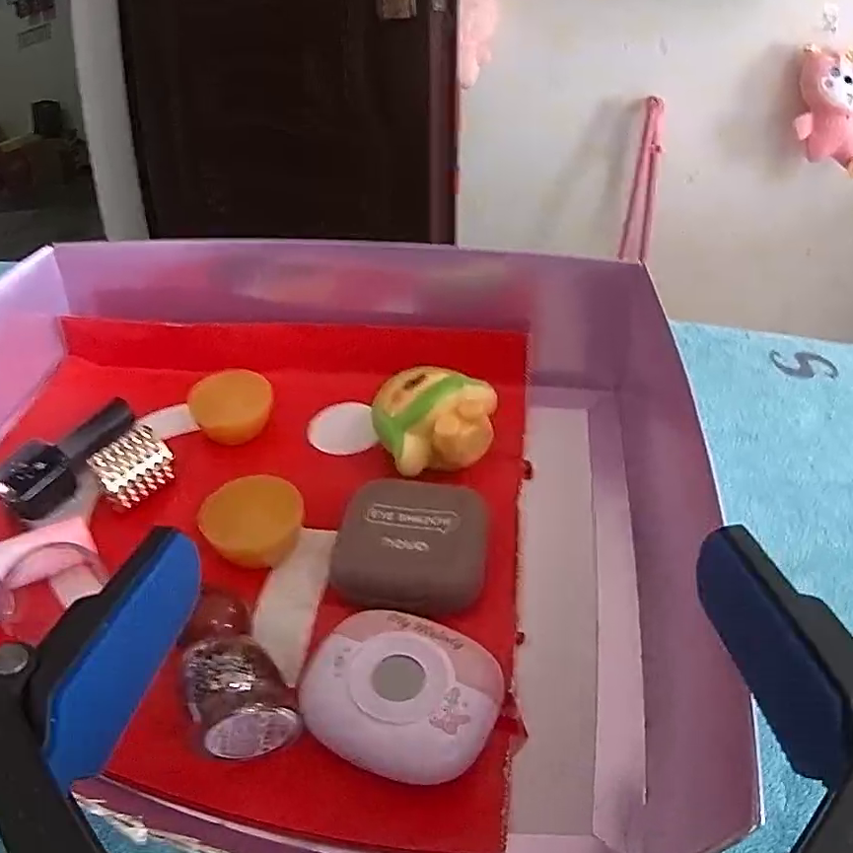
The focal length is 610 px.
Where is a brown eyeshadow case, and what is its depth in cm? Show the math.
Pixel: (409, 542)
Endpoints: (335, 538), (486, 556)
Span in the image = √((486 - 335)² + (556 - 538)²) = 152 px
Actual span ≈ 4.8 cm
Distance from the camera = focal length × actual span / span in the image = 610 × 4.8 / 152 = 19.3 cm
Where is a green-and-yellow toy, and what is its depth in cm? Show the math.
Pixel: (434, 422)
Endpoints: (371, 421), (490, 421)
Span in the image = 490 - 371 = 119 px
Actual span ≈ 4.5 cm
Distance from the camera = focal length × actual span / span in the image = 610 × 4.5 / 119 = 23.1 cm
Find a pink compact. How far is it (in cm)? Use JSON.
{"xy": [401, 694], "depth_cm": 13.3}
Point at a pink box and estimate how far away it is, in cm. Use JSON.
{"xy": [681, 462], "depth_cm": 16.4}
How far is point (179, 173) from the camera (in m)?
1.17
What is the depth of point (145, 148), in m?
1.20
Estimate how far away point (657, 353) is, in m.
0.21
